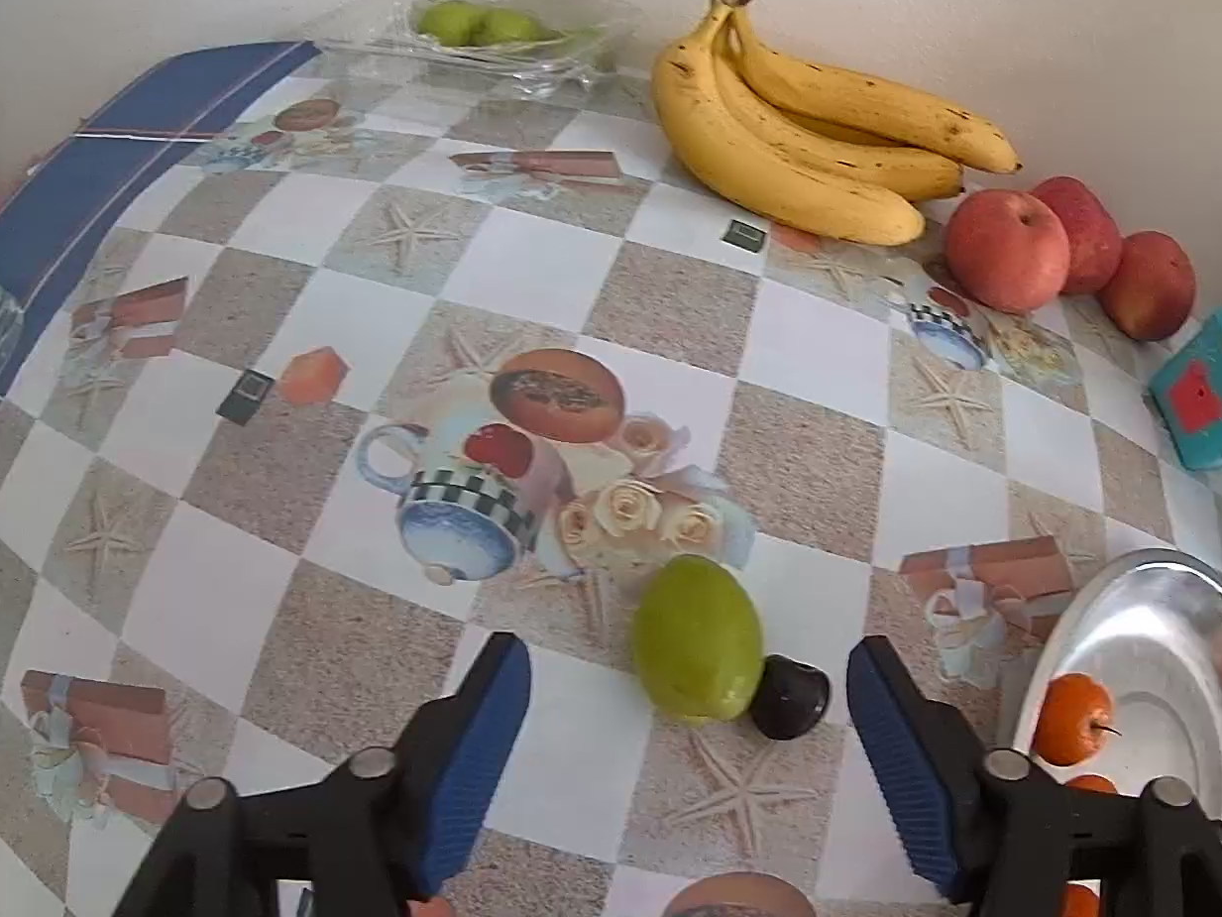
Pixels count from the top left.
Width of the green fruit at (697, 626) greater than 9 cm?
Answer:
no
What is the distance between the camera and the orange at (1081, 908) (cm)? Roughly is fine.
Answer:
14 cm
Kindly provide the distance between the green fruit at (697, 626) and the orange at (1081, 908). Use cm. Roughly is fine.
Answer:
18 cm
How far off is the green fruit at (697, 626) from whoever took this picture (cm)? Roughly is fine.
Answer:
17 cm
